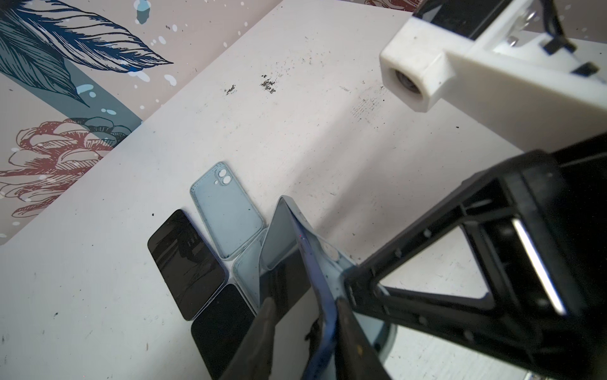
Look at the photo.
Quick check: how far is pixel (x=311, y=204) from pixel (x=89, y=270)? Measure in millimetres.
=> Best guess: 379 mm.
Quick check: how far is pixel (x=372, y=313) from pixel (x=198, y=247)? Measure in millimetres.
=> Best guess: 275 mm.
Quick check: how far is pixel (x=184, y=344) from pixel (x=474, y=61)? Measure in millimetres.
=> Best guess: 351 mm.
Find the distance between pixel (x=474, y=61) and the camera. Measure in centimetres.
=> About 8.2 cm from the camera.
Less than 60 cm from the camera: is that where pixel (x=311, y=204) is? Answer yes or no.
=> Yes
